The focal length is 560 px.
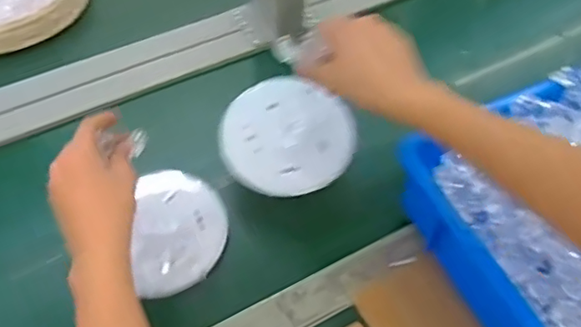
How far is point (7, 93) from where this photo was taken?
78.4cm

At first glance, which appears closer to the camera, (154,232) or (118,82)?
(154,232)

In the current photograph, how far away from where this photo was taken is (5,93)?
0.784m

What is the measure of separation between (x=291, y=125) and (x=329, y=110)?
4.0 cm

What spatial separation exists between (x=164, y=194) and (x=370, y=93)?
0.251 m

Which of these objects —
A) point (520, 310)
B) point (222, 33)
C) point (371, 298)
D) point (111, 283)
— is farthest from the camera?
point (222, 33)

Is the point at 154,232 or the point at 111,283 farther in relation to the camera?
the point at 154,232

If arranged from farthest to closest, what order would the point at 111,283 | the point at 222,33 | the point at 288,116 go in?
1. the point at 222,33
2. the point at 288,116
3. the point at 111,283

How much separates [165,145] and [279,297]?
354 millimetres

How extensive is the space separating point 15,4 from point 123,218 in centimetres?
42.5

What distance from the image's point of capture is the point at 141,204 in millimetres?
561

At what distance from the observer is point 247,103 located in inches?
22.65

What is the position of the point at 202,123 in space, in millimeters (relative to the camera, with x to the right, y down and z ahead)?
(-121, -55, 776)

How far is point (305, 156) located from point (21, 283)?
0.545 meters

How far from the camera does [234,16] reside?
29.45 inches

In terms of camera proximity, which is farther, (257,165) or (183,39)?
(183,39)

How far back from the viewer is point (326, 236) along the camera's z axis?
0.666 metres

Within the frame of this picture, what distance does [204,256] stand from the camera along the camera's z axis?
1.776 ft

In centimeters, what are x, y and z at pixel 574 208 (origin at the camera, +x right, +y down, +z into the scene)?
(16.4, 2.6, 32.4)

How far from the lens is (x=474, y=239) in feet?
1.468

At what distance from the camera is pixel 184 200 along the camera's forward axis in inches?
22.41

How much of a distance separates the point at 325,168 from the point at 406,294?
0.140 meters

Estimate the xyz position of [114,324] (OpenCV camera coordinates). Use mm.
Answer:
(-109, 100, 350)
